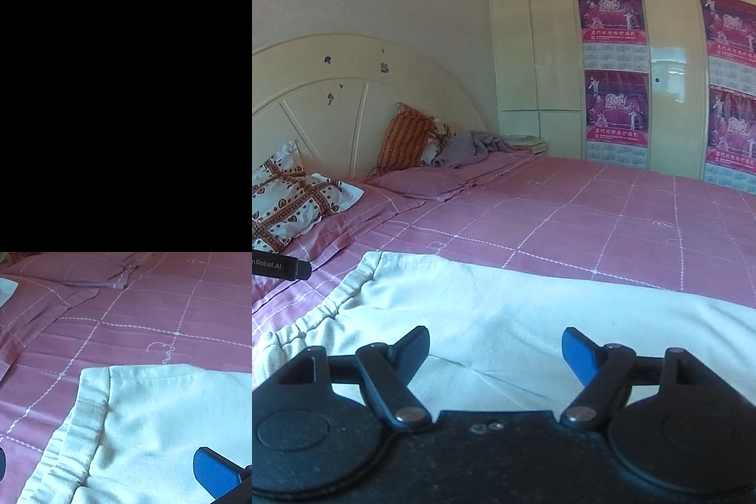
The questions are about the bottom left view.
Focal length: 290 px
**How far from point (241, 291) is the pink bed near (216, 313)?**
15.2 centimeters

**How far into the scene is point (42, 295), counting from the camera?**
59.8 centimeters

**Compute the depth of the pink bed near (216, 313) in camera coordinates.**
53.7 centimeters

